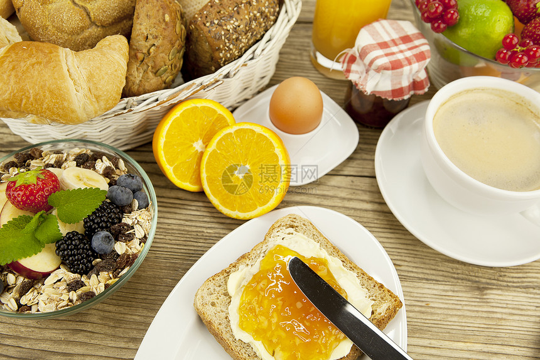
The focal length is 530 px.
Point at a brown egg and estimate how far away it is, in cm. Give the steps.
Location: (296, 105)
Endpoints: (291, 133), (301, 77)
Apparent span = √((301 - 291)² + (133 - 77)²) = 57 px
Real span ≈ 4.5 cm
Distance from the camera = focal length × real span / apparent span = 530 × 4.5 / 57 = 41.8 cm
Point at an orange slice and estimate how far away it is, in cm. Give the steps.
Location: (245, 170)
Endpoints: (241, 218), (248, 122)
Apparent span = √((248 - 241)² + (218 - 122)²) = 96 px
Real span ≈ 7.4 cm
Distance from the camera = focal length × real span / apparent span = 530 × 7.4 / 96 = 40.9 cm
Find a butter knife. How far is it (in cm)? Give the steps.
Location: (345, 314)
Endpoints: (288, 264), (411, 359)
Apparent span = √((411 - 288)² + (359 - 264)²) = 155 px
Real span ≈ 10.1 cm
Distance from the camera = focal length × real span / apparent span = 530 × 10.1 / 155 = 34.5 cm
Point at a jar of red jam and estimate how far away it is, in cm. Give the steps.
Location: (384, 71)
Endpoints: (361, 124), (405, 22)
Apparent span = √((405 - 361)² + (124 - 22)²) = 111 px
Real span ≈ 8.9 cm
Distance from the camera = focal length × real span / apparent span = 530 × 8.9 / 111 = 42.5 cm
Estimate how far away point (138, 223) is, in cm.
37.5
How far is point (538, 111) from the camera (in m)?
0.399
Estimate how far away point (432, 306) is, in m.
0.394
